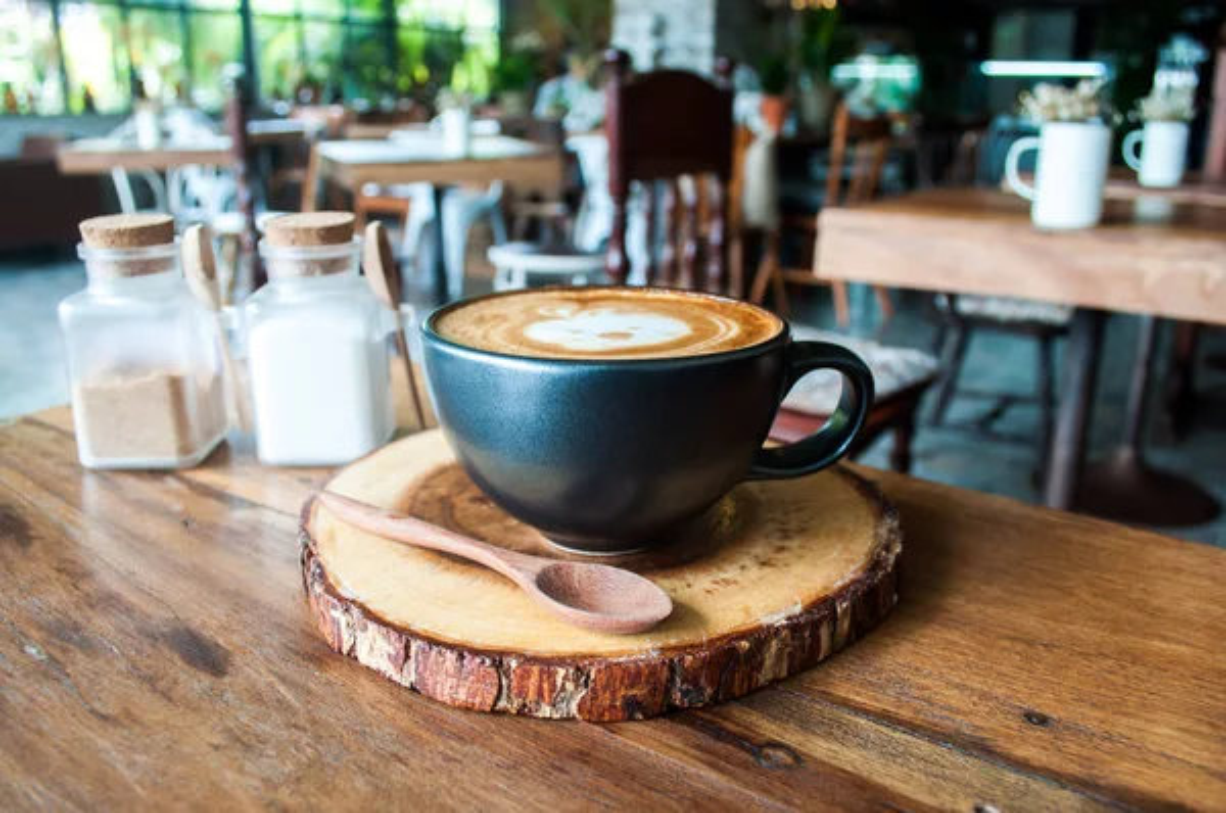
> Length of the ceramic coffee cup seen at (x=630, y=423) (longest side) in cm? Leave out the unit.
13.1
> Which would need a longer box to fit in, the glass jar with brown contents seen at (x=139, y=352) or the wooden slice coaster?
wooden slice coaster
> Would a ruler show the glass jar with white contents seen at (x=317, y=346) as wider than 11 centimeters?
No.
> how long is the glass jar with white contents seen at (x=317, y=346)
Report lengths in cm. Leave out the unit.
10.1
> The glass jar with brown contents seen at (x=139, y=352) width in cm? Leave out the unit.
6.2
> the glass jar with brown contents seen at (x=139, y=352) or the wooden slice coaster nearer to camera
wooden slice coaster
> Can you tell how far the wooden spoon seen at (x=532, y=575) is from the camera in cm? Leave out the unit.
47.7
